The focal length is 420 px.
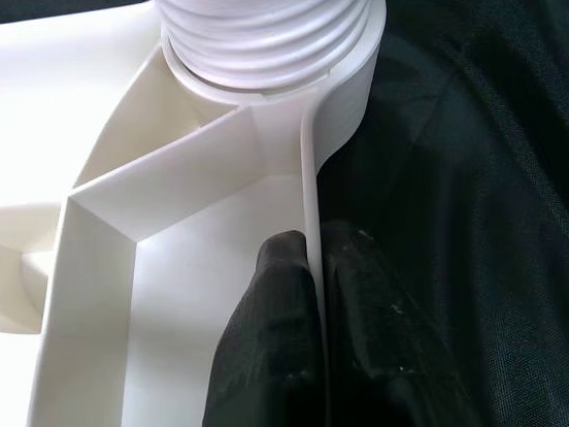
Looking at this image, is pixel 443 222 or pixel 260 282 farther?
pixel 443 222

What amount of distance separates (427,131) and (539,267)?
2.46 inches

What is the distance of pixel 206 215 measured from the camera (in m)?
0.154

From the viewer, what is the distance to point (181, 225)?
0.155 m

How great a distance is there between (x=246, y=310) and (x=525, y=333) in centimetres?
9.7

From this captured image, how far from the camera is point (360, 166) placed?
162mm

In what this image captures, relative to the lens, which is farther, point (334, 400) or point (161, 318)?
point (161, 318)

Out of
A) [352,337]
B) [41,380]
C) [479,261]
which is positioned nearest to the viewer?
[352,337]

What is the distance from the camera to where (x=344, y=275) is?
0.069 metres

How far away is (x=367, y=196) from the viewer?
0.514 ft

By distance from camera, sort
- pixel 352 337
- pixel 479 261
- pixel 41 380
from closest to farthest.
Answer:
pixel 352 337, pixel 41 380, pixel 479 261

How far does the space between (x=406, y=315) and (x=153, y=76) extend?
12.5 centimetres

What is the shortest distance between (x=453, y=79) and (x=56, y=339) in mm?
166

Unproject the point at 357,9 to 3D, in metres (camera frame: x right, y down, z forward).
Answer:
(0.018, -0.050, 0.102)

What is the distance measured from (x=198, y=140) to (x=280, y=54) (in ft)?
0.127

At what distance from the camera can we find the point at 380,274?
0.223ft

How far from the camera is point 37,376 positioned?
0.103m

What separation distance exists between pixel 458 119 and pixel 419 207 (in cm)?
4.1

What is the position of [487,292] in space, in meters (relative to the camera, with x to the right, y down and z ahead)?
(0.063, 0.025, 0.130)

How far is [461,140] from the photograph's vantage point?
15.8cm

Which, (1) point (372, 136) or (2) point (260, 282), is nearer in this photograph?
(2) point (260, 282)

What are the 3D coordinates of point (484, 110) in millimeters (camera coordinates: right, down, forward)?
(76, -39, 160)

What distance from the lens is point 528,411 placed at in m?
0.113
